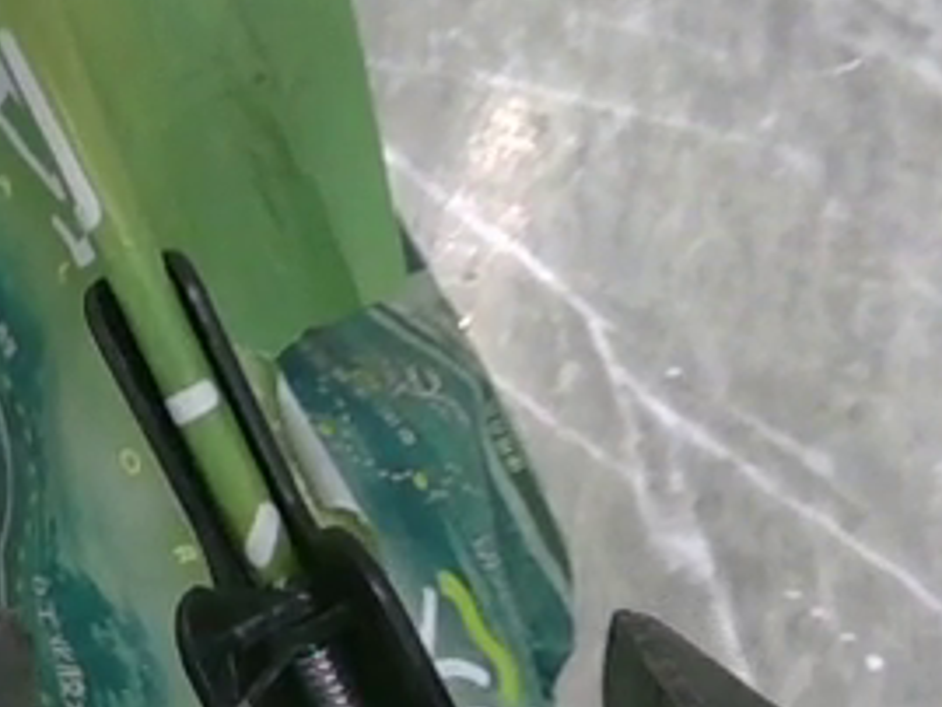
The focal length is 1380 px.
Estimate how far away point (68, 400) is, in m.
0.192
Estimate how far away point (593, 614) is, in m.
0.358
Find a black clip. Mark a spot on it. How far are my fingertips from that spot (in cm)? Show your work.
Where the fingertips would meet: at (312, 654), depth ≈ 14.9 cm
Black clip: at (323, 698), depth ≈ 14.8 cm
Forward = object depth − fingertip depth = 14.8 − 14.9 = -0.1 cm
Right of the fingertips ≈ 0.1 cm
Down from the fingertips ≈ 0.5 cm
Total distance = √(forward² + right² + down²) = √((-0.1)² + 0.1² + 0.5²) = 0.5 cm
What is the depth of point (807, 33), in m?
0.376
